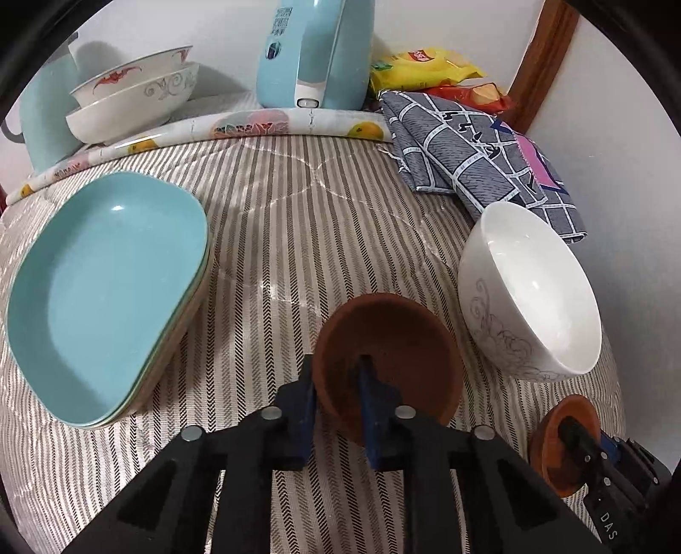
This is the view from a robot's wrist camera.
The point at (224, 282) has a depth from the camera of 14 cm.
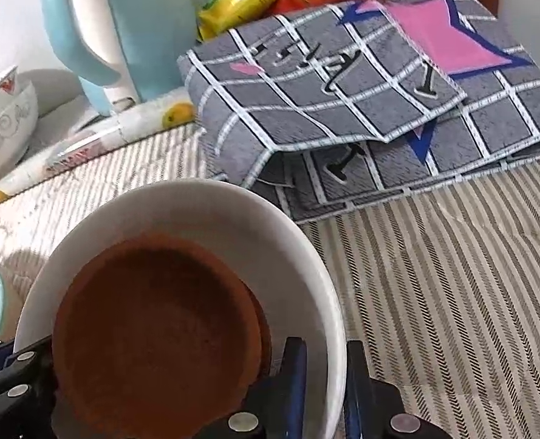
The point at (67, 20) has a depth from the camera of 23 cm.
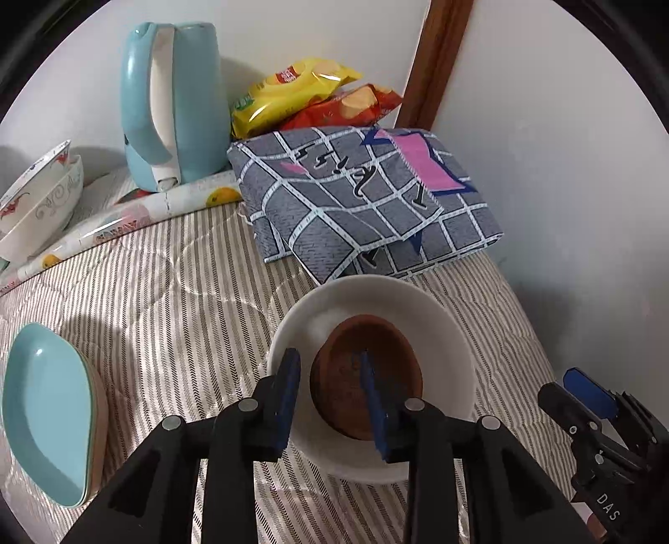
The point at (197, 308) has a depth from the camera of 19 cm.
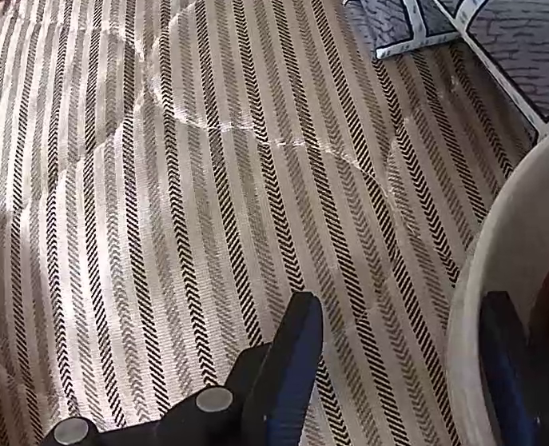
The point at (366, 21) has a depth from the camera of 17 cm.
